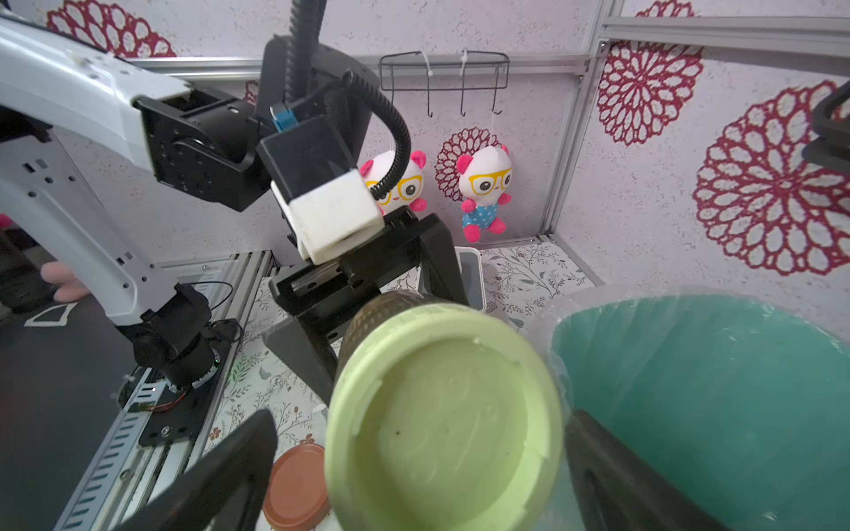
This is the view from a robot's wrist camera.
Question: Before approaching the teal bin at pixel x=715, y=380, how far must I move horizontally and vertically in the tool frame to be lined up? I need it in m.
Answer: 0.245 metres right; 0.108 metres down

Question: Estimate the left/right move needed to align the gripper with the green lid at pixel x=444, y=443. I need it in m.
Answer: 0.006 metres right

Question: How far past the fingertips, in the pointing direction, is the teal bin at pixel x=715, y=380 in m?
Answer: 0.119 metres

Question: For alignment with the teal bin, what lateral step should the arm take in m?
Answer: 0.245 metres right

